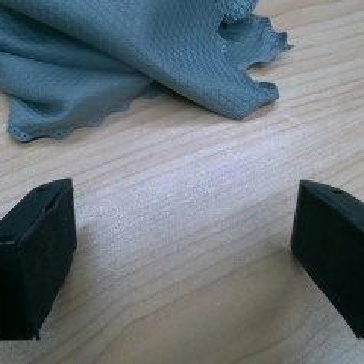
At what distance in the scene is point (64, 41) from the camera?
125 mm

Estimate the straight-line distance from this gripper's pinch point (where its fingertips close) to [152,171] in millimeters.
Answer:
16

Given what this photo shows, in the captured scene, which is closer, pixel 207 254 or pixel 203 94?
pixel 207 254

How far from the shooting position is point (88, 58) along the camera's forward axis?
125 mm

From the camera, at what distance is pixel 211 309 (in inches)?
3.84

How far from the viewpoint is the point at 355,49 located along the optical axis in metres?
0.17

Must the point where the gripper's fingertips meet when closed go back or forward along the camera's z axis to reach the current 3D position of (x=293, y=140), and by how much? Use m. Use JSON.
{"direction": "forward", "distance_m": 0.019}

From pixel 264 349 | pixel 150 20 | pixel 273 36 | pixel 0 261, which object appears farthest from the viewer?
pixel 273 36

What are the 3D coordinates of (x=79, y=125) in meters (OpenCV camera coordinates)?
(-0.040, -0.022, 0.125)

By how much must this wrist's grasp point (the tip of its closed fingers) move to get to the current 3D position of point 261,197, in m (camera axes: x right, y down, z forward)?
(0.028, -0.002, 0.004)

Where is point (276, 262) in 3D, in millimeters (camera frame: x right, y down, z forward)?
(30, 26, 107)

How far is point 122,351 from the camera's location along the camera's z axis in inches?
3.51

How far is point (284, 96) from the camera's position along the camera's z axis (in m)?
0.14

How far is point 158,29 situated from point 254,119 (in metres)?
0.05

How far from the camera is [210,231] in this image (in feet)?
0.36

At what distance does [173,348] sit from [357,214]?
58mm

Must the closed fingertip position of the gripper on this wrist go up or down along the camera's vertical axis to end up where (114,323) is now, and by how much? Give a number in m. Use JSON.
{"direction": "down", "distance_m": 0.033}

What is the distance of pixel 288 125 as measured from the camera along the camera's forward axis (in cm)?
13.7

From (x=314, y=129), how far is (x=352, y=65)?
0.155ft

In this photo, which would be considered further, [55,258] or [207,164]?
[207,164]

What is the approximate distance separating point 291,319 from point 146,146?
0.246 feet

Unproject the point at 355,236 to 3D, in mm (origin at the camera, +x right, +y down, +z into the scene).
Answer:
(36, 11, 71)

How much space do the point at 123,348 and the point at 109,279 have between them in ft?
0.06

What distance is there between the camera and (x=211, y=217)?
0.369ft

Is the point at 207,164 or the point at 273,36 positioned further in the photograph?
the point at 273,36

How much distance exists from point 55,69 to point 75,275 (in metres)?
0.08

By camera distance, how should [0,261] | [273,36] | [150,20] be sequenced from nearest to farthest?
[0,261]
[150,20]
[273,36]
